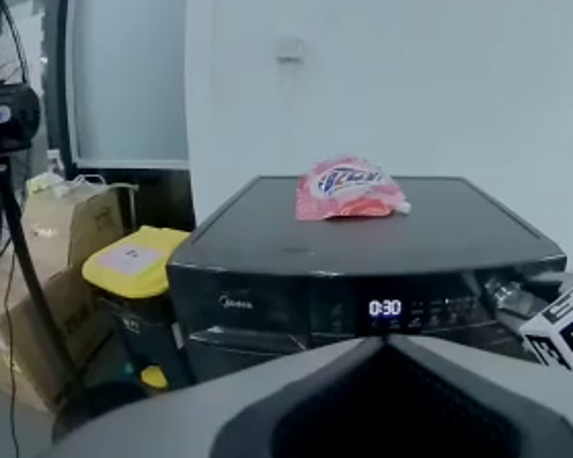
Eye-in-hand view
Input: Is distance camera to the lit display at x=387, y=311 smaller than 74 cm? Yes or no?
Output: Yes
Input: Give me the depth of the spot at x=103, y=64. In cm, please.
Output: Close to 143.3 cm.
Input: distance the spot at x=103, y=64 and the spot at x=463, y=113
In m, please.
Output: Around 1.719 m.
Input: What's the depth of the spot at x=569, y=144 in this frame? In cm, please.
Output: I'd estimate 84.6 cm.
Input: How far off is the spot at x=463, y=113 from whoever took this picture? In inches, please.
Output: It's roughly 35.7 in from the lens.
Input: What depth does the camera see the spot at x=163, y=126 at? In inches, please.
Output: Its depth is about 58.1 in.
